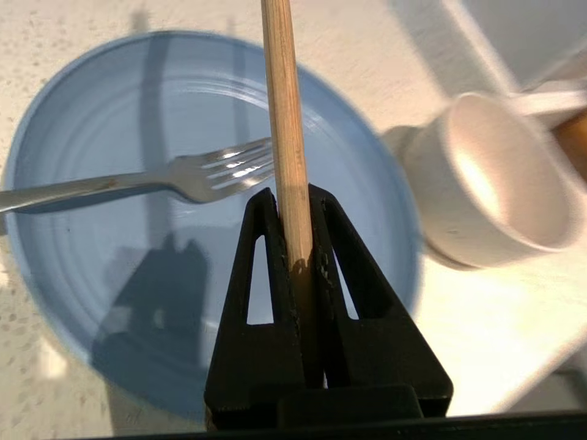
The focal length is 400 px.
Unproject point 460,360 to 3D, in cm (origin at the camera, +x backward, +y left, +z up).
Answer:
(-24.5, -10.0, -8.5)

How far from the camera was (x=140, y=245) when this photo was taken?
0.579 feet

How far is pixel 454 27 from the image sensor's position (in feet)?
1.09

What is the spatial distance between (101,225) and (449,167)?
0.19 m

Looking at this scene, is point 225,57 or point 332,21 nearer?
point 225,57

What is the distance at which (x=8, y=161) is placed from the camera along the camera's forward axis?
148 mm

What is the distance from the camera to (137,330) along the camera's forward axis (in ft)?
0.52

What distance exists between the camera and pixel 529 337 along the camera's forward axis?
0.936ft

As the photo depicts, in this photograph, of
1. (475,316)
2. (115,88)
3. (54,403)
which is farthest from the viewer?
(475,316)

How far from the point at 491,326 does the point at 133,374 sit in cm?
23.0

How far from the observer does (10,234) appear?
13.9 centimetres

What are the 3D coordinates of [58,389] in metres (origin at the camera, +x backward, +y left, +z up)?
(-0.142, 0.089, -0.064)

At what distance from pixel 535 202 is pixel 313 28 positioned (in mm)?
212

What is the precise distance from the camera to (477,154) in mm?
306

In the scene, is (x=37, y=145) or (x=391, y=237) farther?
(x=391, y=237)

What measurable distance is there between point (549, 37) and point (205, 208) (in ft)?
0.88

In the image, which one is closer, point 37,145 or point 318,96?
point 37,145

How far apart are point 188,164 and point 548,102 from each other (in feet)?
1.07

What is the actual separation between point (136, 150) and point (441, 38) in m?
0.27

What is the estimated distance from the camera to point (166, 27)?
0.25 meters

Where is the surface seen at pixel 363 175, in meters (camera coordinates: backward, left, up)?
(-0.241, -0.040, 0.026)

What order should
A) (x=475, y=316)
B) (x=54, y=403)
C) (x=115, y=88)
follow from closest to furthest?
(x=54, y=403), (x=115, y=88), (x=475, y=316)

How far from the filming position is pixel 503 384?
25.4cm
